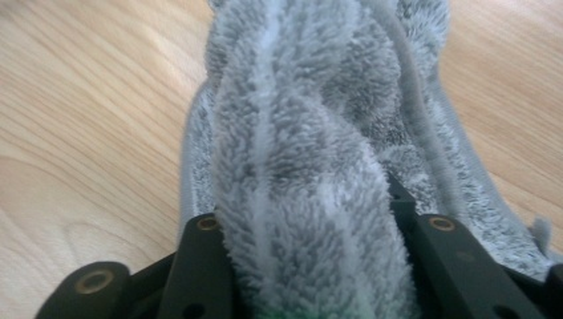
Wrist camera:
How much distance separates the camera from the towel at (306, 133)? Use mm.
64 millimeters
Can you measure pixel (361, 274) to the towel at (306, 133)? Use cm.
3.3 centimeters
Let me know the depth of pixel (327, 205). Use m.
0.063 meters
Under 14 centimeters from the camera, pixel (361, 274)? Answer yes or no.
Yes
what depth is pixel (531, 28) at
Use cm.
13.8 centimeters
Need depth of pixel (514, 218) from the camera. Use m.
0.098 meters
